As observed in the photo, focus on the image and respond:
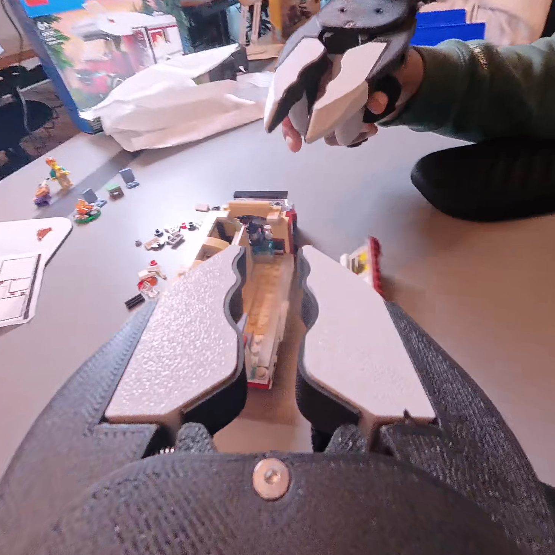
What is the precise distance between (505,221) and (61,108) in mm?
2724

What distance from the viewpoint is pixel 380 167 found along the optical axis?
15.37 inches

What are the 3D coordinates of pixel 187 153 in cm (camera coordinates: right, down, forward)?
(-14.3, -19.8, 47.5)

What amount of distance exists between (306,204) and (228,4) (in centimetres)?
394.2

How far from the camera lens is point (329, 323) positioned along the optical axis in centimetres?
8.7

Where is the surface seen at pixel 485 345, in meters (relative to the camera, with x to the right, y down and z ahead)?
(0.145, 0.046, 0.216)

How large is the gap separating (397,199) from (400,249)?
8.2 cm

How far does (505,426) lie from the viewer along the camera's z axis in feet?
0.21

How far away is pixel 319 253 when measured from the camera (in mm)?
119

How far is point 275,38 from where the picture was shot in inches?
48.75

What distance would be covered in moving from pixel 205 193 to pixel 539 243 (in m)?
0.35

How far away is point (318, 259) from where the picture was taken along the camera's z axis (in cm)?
11.6

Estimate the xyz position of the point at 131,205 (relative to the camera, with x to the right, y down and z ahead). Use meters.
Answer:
(-0.188, -0.094, 0.385)

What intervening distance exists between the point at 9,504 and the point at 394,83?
0.963 ft

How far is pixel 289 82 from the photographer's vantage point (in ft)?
0.74

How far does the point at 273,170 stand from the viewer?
1.353ft

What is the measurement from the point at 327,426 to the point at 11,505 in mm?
60

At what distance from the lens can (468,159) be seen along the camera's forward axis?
34.4 cm
